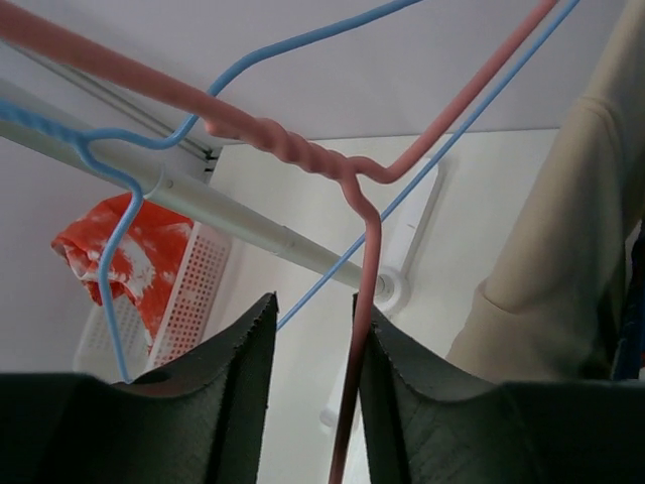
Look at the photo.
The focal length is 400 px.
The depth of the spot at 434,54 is 40.2 cm.
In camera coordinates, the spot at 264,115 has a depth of 66.3 cm.
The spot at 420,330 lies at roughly 47.4 cm from the camera.
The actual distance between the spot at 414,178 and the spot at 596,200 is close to 31.7 cm.
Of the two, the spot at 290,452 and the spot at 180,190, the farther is the spot at 290,452.
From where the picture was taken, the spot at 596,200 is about 18.9 cm away.
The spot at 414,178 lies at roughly 50.0 cm from the camera.
